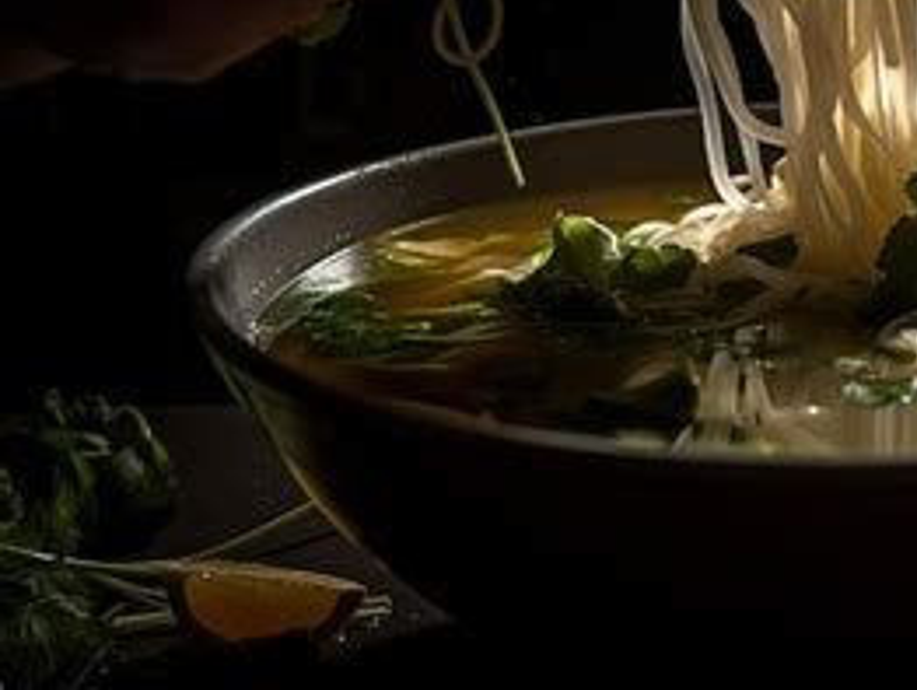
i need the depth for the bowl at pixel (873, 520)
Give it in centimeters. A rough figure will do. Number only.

49

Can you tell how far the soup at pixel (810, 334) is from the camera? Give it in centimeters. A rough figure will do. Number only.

62

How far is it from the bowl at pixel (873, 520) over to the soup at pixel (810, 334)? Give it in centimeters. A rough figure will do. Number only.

13

